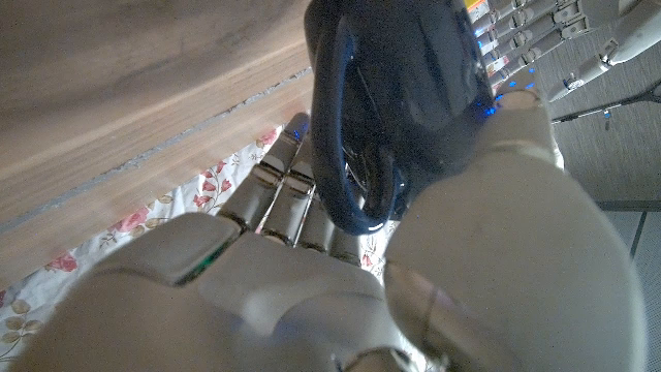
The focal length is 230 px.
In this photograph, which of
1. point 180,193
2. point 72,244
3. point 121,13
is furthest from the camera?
point 180,193

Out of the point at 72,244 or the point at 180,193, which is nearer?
the point at 72,244

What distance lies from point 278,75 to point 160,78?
12.4 centimetres

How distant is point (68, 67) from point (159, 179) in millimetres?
249

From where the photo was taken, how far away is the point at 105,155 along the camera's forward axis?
0.548 feet

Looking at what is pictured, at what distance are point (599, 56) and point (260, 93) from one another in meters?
0.40

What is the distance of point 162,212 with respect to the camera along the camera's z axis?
1.335 ft

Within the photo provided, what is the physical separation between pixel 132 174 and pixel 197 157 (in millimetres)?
96

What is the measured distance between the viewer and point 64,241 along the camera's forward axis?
11.36 inches

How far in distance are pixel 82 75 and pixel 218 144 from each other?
0.774ft

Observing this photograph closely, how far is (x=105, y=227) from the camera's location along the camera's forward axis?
359 millimetres

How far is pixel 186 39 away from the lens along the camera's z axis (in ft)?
0.38

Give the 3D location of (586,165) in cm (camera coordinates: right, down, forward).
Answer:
(159.8, -16.5, 145.5)

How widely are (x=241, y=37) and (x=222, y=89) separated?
5.8 centimetres

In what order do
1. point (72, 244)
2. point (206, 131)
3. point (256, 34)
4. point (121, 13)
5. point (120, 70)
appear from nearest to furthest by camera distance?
point (121, 13) → point (120, 70) → point (256, 34) → point (206, 131) → point (72, 244)

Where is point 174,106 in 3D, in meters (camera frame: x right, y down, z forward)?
(-0.115, -0.058, 0.164)

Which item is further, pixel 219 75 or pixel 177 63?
pixel 219 75

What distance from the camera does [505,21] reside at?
30.4 cm

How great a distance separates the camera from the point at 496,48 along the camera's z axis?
329 millimetres

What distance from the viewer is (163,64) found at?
4.74 inches

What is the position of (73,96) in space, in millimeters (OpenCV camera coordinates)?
(-118, -41, 104)

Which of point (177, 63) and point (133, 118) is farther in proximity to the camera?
point (133, 118)

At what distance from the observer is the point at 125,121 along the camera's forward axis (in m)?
0.14
